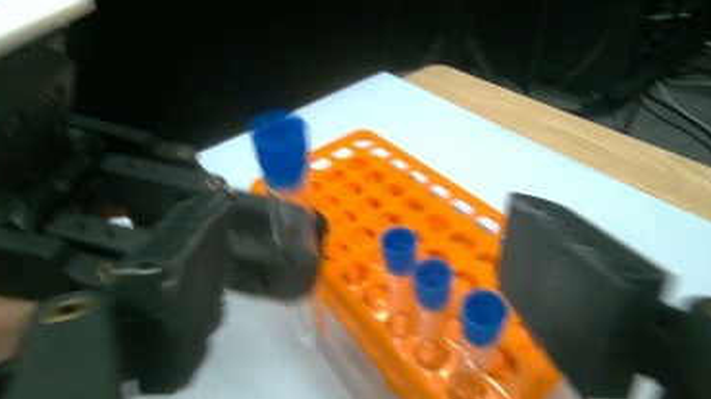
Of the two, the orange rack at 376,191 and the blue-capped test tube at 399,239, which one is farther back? the orange rack
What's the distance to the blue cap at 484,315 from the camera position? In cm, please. Around 15 centimeters.
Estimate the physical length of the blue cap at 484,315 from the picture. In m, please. Around 0.02 meters, longest side.
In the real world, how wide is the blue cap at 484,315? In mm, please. I'd put it at 14 millimeters.
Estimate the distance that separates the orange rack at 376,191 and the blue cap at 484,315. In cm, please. Just about 17 centimeters.
